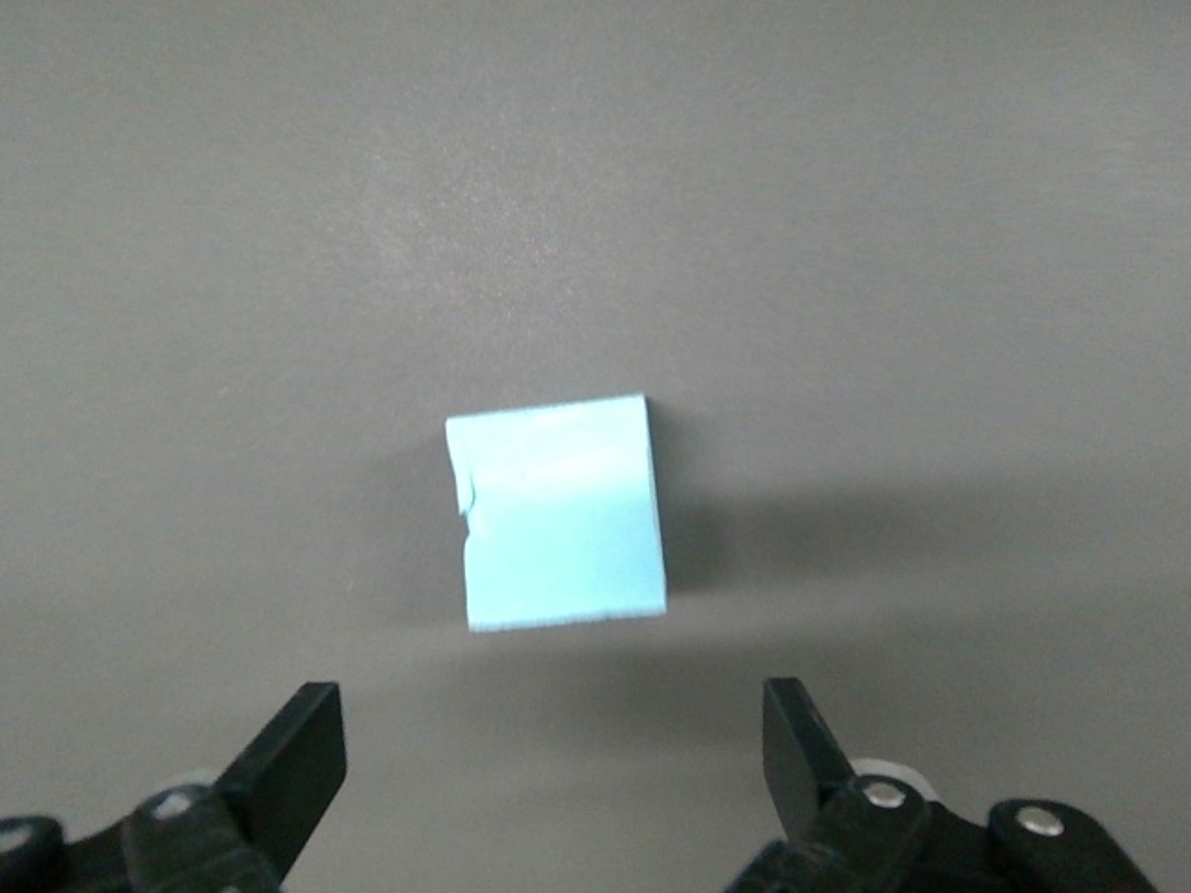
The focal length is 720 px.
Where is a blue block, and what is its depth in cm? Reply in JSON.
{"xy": [551, 479], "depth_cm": 21.0}
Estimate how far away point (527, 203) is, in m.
0.26
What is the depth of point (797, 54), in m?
0.25
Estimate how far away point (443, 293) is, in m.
0.26
